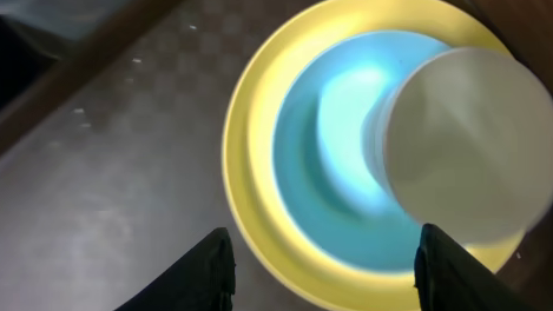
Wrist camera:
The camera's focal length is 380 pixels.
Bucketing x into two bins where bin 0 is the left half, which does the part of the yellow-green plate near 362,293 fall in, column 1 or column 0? column 1
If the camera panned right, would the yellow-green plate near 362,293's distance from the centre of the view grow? no
